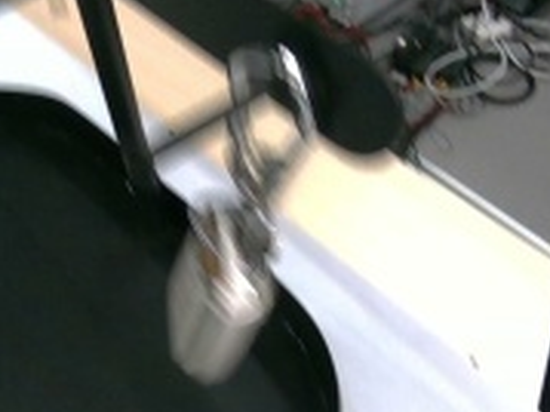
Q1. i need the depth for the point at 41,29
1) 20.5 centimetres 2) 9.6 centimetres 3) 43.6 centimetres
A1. 3

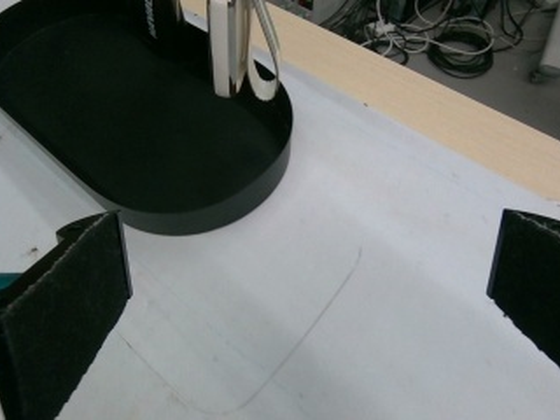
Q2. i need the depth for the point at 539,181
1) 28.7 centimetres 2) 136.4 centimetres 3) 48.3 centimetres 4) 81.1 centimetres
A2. 1

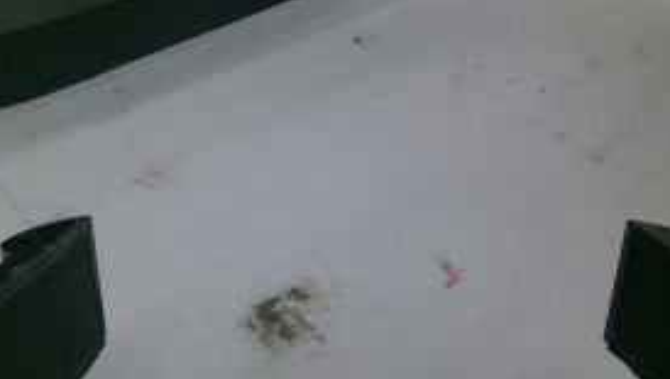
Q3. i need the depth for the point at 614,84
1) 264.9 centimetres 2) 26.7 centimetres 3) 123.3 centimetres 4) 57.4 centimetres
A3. 2

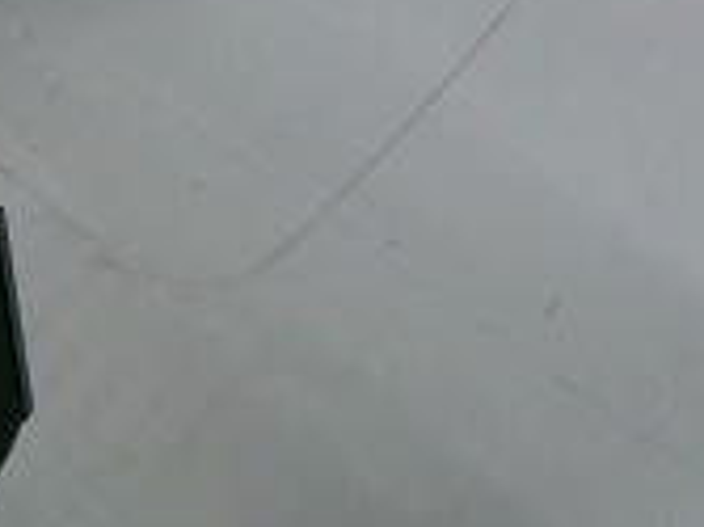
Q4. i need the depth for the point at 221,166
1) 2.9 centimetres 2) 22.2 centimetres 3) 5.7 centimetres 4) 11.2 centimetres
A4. 2

